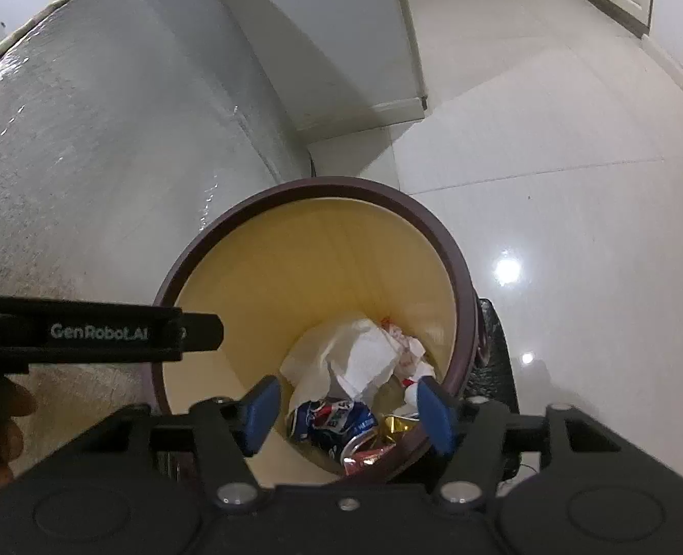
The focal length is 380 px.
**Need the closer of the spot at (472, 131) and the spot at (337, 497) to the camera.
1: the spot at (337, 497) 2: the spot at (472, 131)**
1

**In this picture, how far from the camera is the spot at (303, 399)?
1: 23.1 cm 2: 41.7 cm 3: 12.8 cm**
2

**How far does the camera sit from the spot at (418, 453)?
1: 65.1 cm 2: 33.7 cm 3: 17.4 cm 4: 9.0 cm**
3

